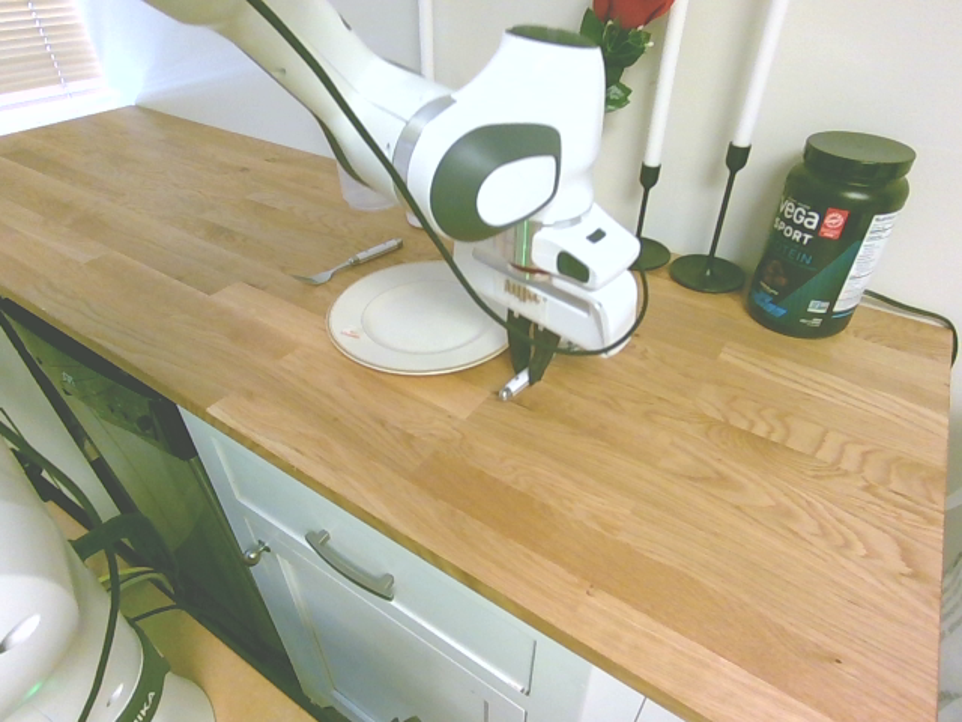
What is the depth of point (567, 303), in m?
0.534
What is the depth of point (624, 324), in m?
0.518
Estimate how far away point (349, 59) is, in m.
0.412
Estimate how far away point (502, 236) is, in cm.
50.9
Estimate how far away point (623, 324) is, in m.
0.515
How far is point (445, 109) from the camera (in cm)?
39.1
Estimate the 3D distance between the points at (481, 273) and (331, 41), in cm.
25.5
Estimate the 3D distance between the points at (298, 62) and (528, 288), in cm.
26.9
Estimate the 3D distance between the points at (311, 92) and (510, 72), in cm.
13.6
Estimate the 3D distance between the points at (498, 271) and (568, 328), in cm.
9.0
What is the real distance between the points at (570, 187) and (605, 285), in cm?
8.4
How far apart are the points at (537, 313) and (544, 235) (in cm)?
10.3
